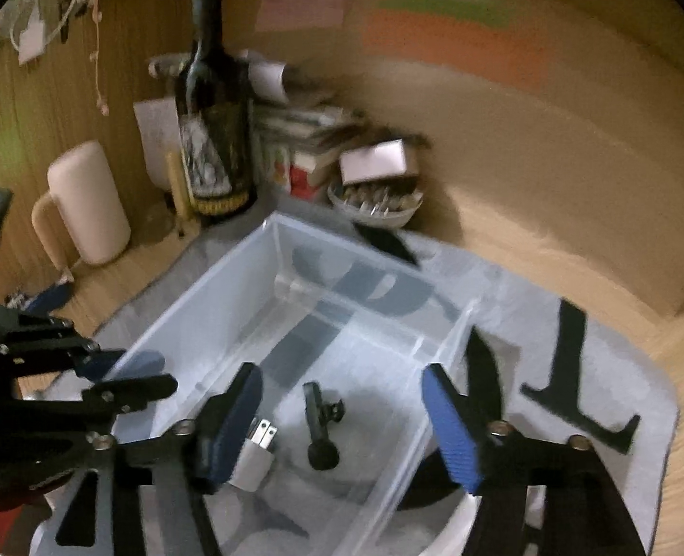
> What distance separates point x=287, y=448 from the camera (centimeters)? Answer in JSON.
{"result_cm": 17.1}
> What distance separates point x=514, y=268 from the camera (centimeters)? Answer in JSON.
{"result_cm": 34.5}
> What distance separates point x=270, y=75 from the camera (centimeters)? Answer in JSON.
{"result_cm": 23.3}
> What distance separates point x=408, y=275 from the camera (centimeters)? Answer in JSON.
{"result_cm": 19.0}
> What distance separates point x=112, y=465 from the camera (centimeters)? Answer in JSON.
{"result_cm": 5.1}
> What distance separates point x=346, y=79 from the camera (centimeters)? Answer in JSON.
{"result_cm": 31.7}
